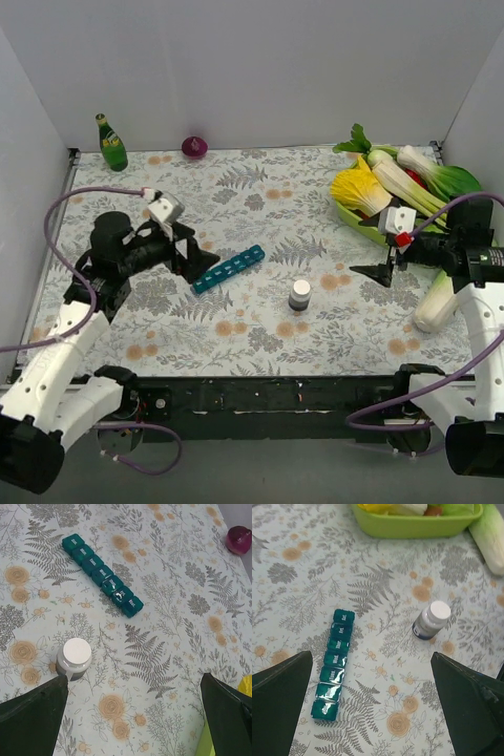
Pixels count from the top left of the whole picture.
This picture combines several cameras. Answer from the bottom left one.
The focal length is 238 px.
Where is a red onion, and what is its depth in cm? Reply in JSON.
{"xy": [239, 539], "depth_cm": 63.6}
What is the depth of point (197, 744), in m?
0.438
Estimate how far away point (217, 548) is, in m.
0.655
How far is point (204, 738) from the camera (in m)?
0.416
